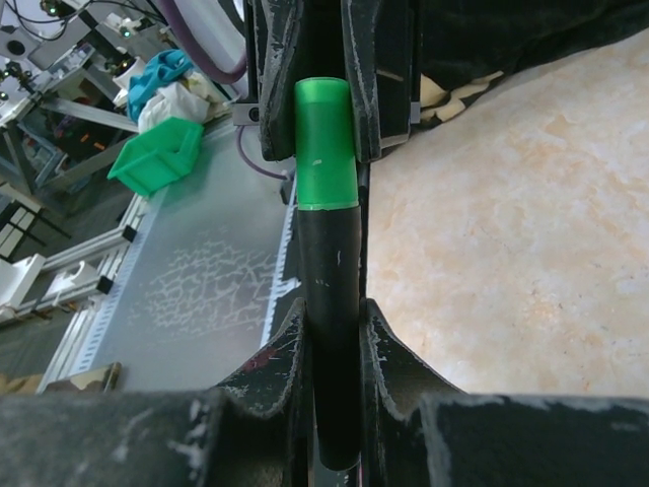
**Question:** Of the surface at <96, 46> and the surface at <644, 201>, is the latter farther from the camera?
A: Yes B: No
**Answer:** B

**Question:** Of the surface at <194, 142> and the surface at <491, 274>, is the latter farther from the camera?
A: No B: Yes
**Answer:** A

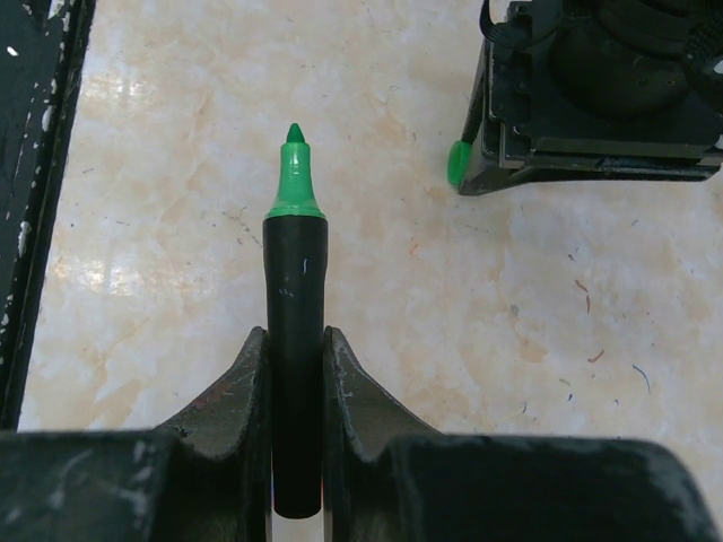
**Question:** Of the surface at <487, 40> and the surface at <665, 33>, is the latter farther from the camera?
A: No B: Yes
**Answer:** A

**Question:** Of the surface at <43, 227> and the surface at <707, 487>, is the latter farther from the camera?
A: Yes B: No
**Answer:** A

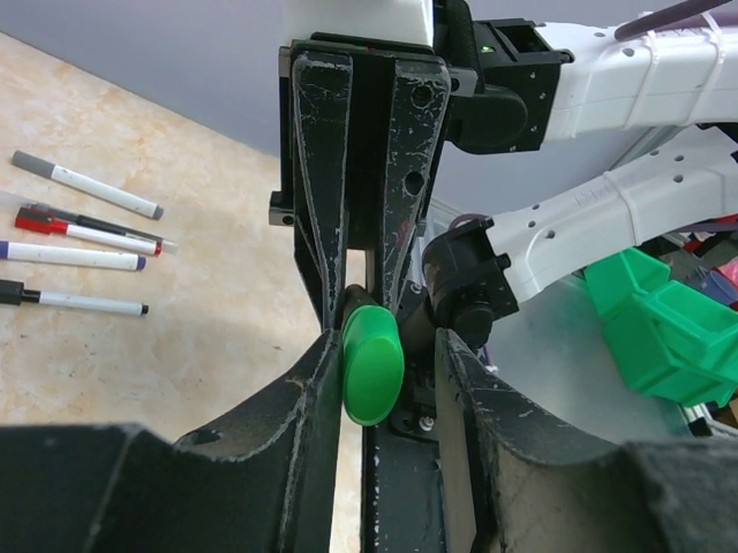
**Question:** Of the surface at <110, 422> and the surface at <164, 161>, is the latter farther from the camera?
A: Yes B: No
**Answer:** A

**Question:** Of the surface at <487, 363> and the surface at <253, 356>, is the latter farther from the camera?
A: No B: Yes
**Answer:** A

